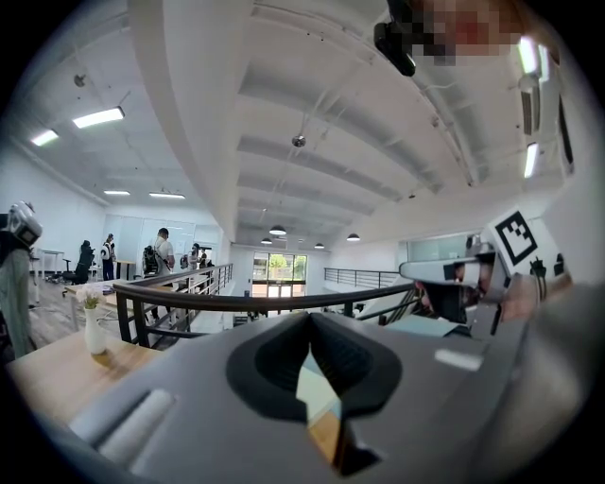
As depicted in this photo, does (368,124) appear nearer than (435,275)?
No

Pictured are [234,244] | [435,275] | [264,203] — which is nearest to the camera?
[435,275]

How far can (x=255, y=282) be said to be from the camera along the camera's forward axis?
679.0 centimetres

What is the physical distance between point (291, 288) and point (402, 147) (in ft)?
23.361

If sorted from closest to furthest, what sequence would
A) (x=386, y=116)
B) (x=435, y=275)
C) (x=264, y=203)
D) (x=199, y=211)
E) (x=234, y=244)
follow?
(x=435, y=275) < (x=386, y=116) < (x=199, y=211) < (x=264, y=203) < (x=234, y=244)

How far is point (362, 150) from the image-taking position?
108.12 inches

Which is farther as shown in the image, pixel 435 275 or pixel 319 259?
pixel 319 259

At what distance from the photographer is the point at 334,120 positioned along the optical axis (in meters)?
1.922

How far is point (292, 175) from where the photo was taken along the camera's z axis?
3.899 m

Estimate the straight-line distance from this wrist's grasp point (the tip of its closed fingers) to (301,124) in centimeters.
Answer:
302.7

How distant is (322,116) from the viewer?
191.9 centimetres

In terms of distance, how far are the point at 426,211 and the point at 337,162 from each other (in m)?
3.446

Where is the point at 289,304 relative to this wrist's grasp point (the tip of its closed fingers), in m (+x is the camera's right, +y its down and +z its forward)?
(-0.105, 0.334, 0.698)

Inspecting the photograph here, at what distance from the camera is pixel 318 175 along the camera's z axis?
3.857 metres

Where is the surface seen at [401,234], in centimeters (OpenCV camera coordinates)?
(354.3, -20.5, 472.3)

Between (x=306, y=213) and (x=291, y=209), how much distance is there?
692 millimetres

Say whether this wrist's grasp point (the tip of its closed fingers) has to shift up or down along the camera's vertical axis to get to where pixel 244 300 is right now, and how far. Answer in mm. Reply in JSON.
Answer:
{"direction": "down", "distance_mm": 275}

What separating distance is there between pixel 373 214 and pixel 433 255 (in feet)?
10.167

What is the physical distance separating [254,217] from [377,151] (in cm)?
541.9

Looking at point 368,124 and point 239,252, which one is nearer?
point 368,124

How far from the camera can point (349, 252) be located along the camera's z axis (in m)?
7.004

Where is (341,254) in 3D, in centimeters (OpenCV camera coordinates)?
(187.6, 75.2, 729.7)

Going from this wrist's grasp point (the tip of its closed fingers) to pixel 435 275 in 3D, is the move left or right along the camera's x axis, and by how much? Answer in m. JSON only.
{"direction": "right", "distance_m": 0.144}

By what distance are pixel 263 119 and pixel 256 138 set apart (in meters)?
0.551

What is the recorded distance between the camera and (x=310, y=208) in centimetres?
576.0

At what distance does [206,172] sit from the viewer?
5.044ft

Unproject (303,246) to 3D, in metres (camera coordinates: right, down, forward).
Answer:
(-0.100, 0.304, 7.376)
